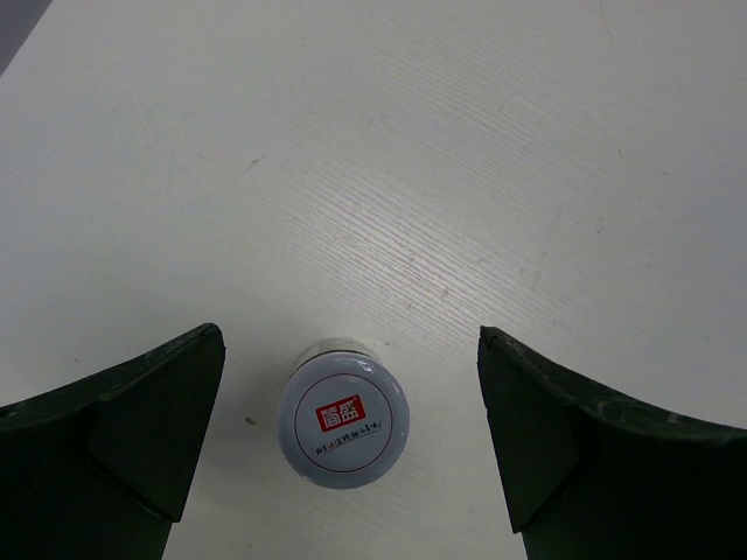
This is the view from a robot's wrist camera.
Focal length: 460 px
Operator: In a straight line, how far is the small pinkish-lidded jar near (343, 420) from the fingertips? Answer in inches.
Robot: about 2.8in
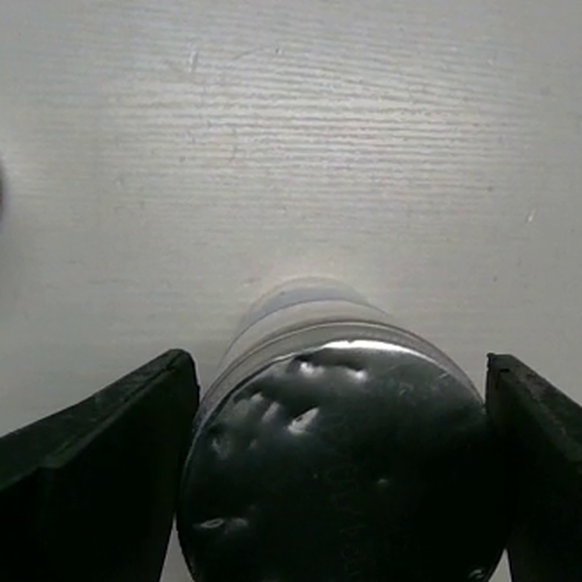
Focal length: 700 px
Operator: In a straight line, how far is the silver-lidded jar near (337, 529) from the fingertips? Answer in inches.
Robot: about 1.7in
